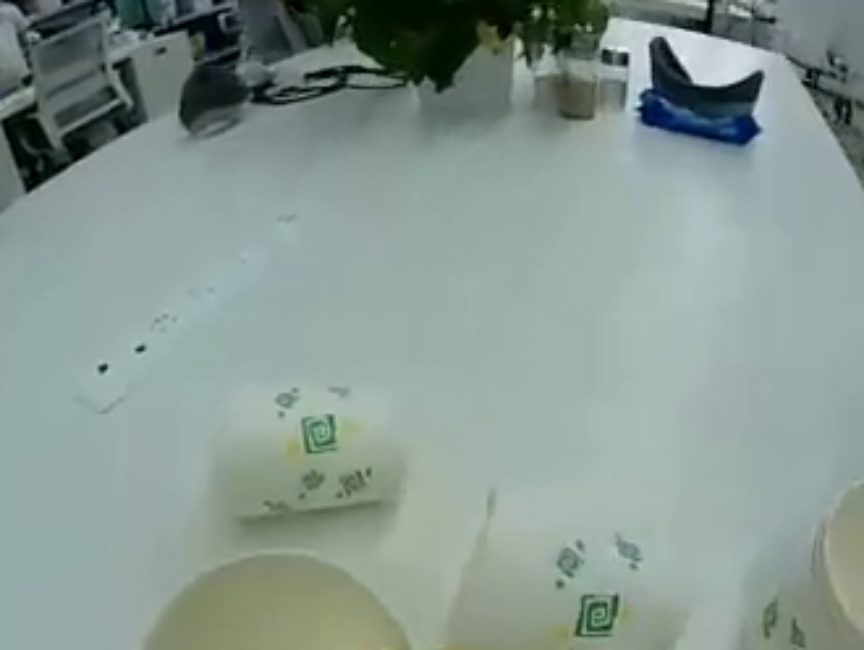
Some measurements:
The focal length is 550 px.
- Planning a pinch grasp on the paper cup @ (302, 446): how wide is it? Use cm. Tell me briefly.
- Approximately 5.8 centimeters.
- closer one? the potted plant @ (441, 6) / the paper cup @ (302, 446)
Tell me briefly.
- The paper cup.
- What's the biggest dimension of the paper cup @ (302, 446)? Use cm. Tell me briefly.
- Best guess, 8.2 centimeters.
